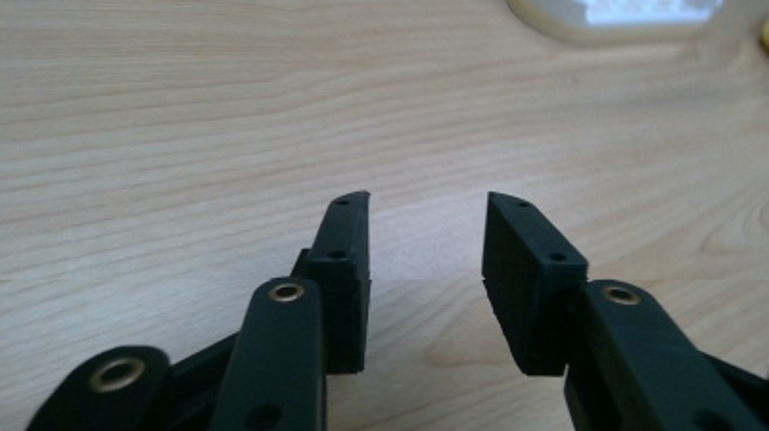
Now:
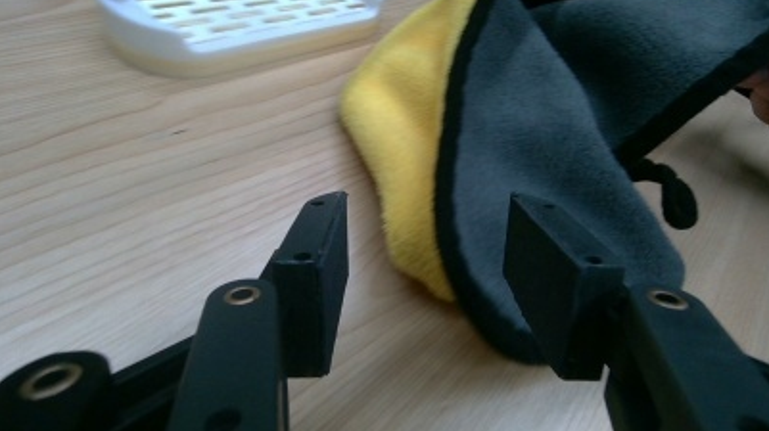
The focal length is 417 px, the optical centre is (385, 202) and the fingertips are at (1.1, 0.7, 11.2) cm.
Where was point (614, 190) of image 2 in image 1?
out of view
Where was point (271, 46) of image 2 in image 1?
[631, 29]
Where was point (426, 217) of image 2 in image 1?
out of view
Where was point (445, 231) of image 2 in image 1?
out of view
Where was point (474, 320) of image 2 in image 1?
out of view
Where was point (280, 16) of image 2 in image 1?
[632, 7]
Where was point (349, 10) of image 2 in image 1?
[681, 12]
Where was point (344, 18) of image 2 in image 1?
[681, 17]
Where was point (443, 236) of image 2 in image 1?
out of view
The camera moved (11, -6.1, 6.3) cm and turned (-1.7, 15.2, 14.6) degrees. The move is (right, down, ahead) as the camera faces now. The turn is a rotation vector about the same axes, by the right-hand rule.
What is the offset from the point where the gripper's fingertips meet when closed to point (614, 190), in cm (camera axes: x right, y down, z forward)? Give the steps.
In image 1: out of view, so can't triangulate
Depth by eye ≈ 16.1 cm
Right of the camera = (x - centre x) × depth / focal length = (614 - 385) × 16.1 / 417 = 8.8 cm
Down from the camera = (y - centre y) × depth / focal length = (190 - 202) × 16.1 / 417 = -0.5 cm
From the fingertips = (right, down, depth) - fingertips = (8.8, -0.5, 16.1) - (1.1, 0.7, 11.2) = (7.7, -1.2, 4.9) cm
Between the fingers? no
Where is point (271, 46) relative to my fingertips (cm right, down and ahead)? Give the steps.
In image 1: (631, 29)
Lens distortion: small
Corrected for the turn = (631, 29) rotated by (1.7, -15.2, -14.6) degrees = (456, -7)
Parallax in x = 456 - 271 = 185 px
Pixels from centre = 456 - 385 = 71 px
Depth = (focal length × move right - pixels from centre × move ahead) / parallax = (417 × 11 - 71 × 6.3) / 185 = (4587 - 447.3) / 185 = 4139.7 / 185 = 22.4 cm
Right of the camera = (x - centre x) × depth / focal length = (271 - 385) × 22.4 / 417 = -6.1 cm
Down from the camera = (y - centre y) × depth / focal length = (46 - 202) × 22.4 / 417 = -8.4 cm
From the fingertips = (right, down, depth) - fingertips = (-6.1, -8.4, 22.4) - (1.1, 0.7, 11.2) = (-7.2, -9.1, 11.2) cm
Between the fingers? no
